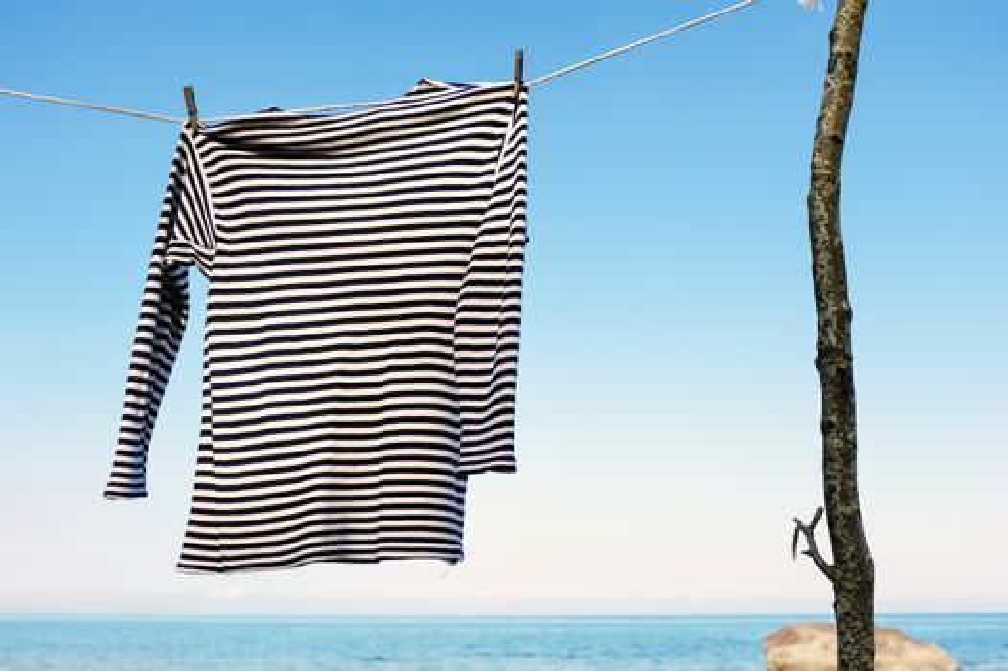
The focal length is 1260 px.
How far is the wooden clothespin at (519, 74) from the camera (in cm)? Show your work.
Edge pixels: (517, 49), (518, 98)
True size: about 15.1 cm
Size in the image = sqrt((518 - 517)^2 + (98 - 49)^2) = 49 px
Depth = focal length * true size / size in the image = 1260 * 15.1 / 49 = 388.3 cm
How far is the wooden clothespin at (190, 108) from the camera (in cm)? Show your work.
Edge pixels: (188, 85), (194, 131)
True size: about 14.8 cm
Size in the image = sqrt((194 - 188)^2 + (131 - 85)^2) = 46 px
Depth = focal length * true size / size in the image = 1260 * 14.8 / 46 = 405.4 cm
